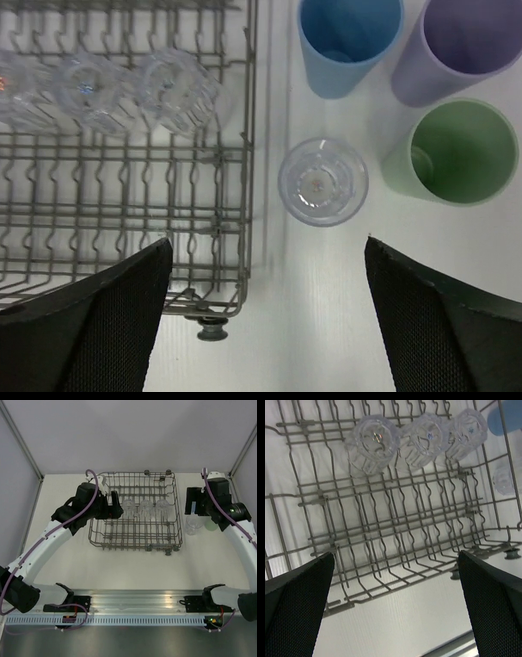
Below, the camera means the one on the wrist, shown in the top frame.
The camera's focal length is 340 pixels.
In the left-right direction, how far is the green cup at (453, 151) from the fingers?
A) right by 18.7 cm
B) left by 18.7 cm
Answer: A)
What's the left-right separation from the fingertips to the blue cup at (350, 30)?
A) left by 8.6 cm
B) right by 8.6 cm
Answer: B)
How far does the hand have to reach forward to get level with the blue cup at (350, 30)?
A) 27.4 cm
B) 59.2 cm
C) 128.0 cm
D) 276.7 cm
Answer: A)
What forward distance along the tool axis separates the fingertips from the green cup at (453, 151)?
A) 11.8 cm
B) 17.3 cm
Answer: B)
